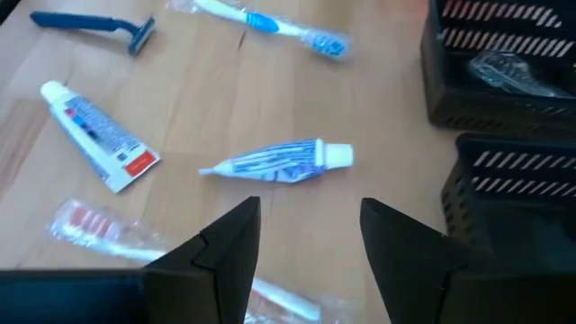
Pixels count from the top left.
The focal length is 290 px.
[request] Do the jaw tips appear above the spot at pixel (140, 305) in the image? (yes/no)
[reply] yes
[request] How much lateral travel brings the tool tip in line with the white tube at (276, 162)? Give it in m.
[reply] left 0.017 meters
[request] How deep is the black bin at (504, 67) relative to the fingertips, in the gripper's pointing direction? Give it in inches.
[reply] 6.4 inches
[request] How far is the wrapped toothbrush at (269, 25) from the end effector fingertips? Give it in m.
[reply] 0.213 meters
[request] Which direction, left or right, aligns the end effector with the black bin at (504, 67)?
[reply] right
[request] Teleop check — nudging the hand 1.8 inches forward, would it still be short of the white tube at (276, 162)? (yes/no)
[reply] yes
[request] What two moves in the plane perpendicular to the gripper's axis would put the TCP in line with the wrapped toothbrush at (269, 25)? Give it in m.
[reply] left 0.027 meters, up 0.078 meters
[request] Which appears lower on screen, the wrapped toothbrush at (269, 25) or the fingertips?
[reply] the fingertips
